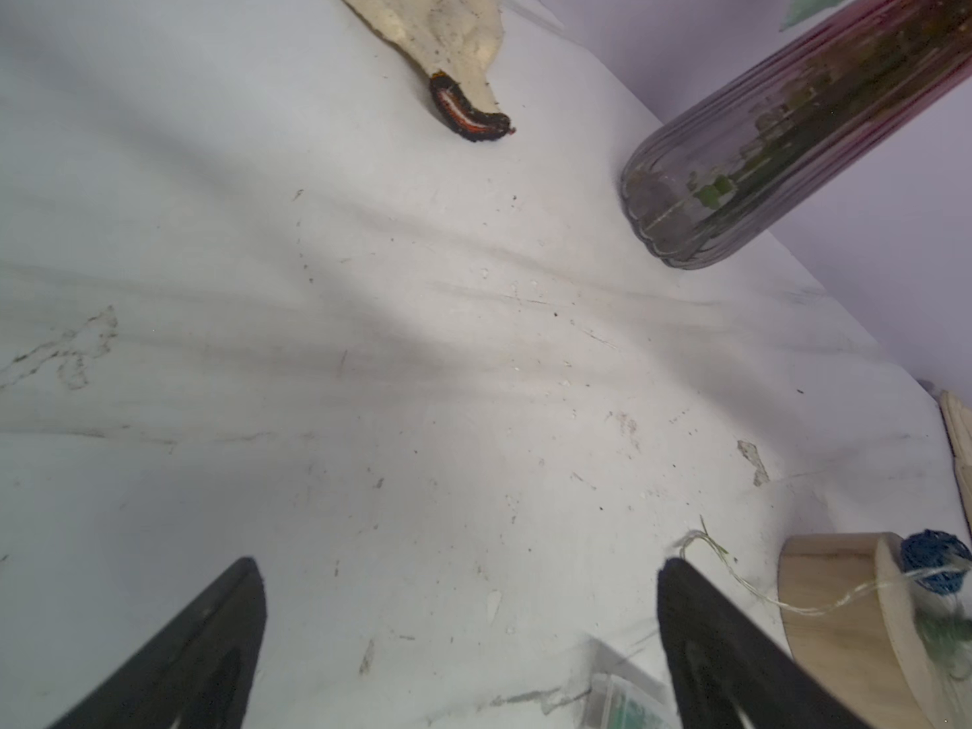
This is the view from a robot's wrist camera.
Can you confirm the smaller blue ball near (929, 550) lies to the right of the end effector?
yep
how far forward along the tool axis is the smaller blue ball near (929, 550) relative to the finger tips
Measure in centimetres.
10.2 cm
